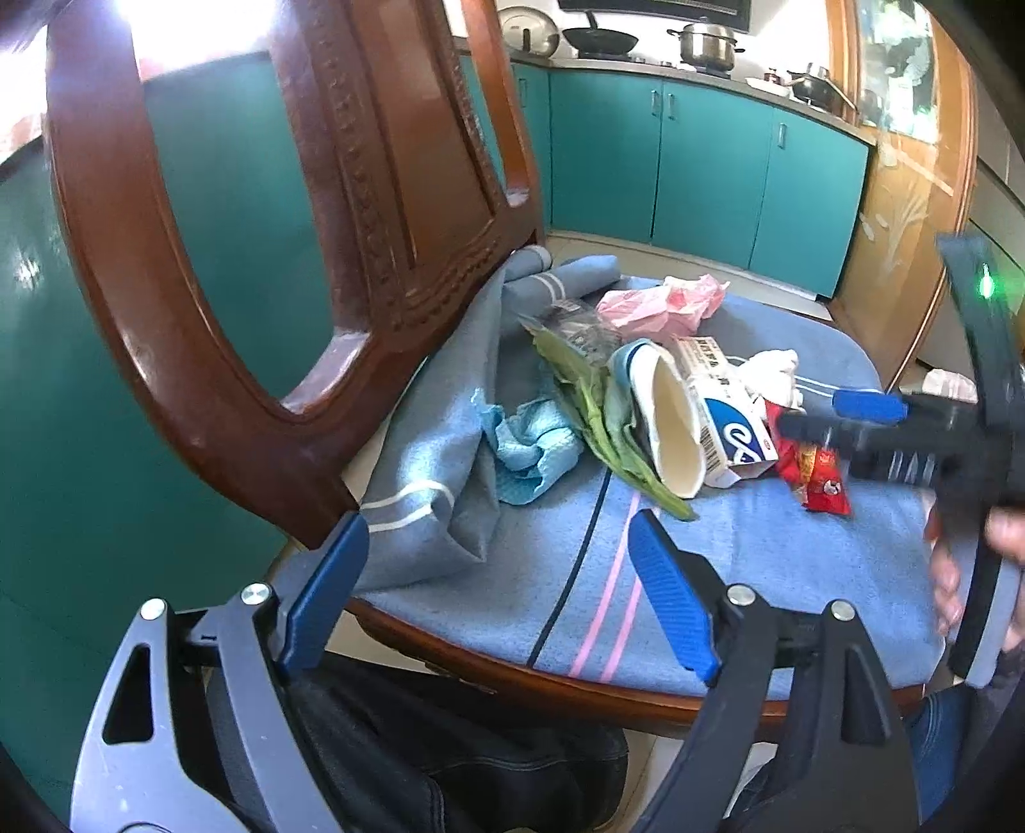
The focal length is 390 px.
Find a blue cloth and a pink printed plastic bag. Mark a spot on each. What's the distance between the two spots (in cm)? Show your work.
Blue cloth: at (535, 443), depth ≈ 22.2 cm
Pink printed plastic bag: at (667, 311), depth ≈ 26.2 cm
Gap in the image plane ≈ 13.8 cm
Depth gap = 26.2 − 22.2 = 4.0 cm
Straight-line distance = √(gap in the image plane² + depth gap²) = √(13.8² + 4.0²) = 14.4 cm
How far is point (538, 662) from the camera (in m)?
0.150
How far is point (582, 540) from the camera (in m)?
0.201
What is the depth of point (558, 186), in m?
1.376
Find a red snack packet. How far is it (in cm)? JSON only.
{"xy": [809, 466], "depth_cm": 18.2}
